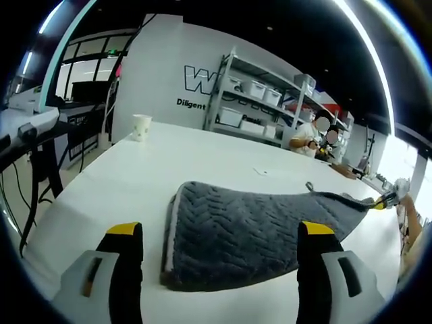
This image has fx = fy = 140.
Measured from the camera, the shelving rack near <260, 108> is 108.7 inches away.
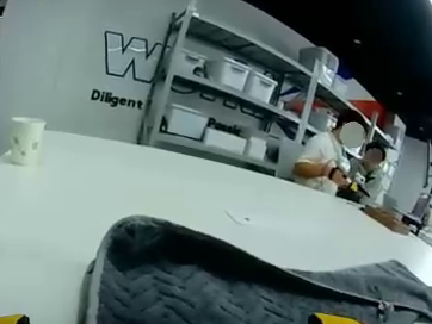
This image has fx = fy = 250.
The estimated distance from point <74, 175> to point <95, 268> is 11.3 inches.
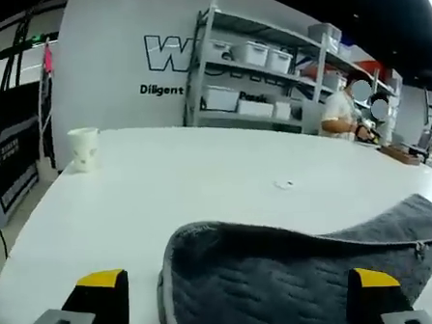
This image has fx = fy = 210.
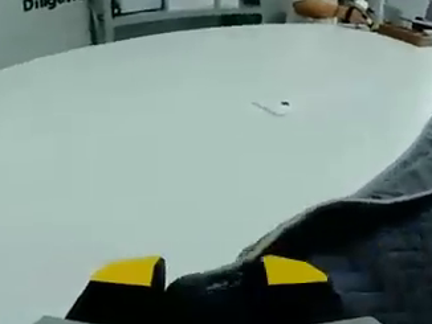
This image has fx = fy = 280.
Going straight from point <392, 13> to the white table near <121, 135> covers 180.7 inches.
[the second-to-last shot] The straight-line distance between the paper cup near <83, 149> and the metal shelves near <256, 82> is 106.9 inches.
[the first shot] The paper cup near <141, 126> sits 16.1 inches from the camera.
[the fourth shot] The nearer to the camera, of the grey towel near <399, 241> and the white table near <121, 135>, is the grey towel.
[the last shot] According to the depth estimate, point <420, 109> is 14.4 inches from the camera.
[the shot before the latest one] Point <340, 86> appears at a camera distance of 97.4 inches.
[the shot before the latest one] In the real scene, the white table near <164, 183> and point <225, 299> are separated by 9.9 inches, point to point.
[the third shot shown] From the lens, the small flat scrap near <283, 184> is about 15.8 inches away.
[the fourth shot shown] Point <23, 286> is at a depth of 5.4 inches.
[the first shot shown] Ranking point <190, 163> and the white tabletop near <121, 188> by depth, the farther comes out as point <190, 163>.
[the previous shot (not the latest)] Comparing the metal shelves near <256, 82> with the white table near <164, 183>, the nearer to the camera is the white table.
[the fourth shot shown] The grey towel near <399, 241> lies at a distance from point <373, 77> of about 17.2 inches.
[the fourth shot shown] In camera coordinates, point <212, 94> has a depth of 15.2 inches.
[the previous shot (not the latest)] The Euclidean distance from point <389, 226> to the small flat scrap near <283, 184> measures 9.1 inches.
